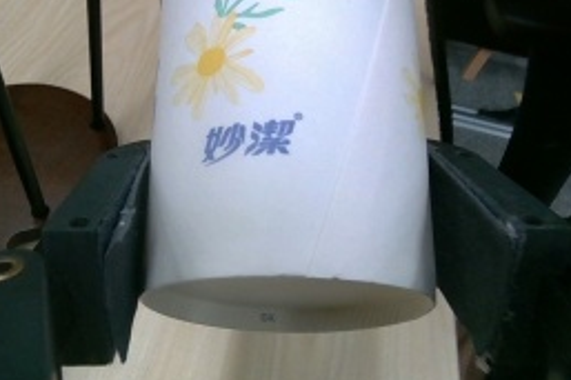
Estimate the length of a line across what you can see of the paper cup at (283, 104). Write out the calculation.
Actual size: about 4.6 cm
Opposite edges: (156, 104), (421, 104)
Size in the image = 421 - 156 = 265 px
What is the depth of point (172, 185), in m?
0.078
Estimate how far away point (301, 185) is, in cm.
6.9
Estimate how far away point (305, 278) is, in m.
0.068
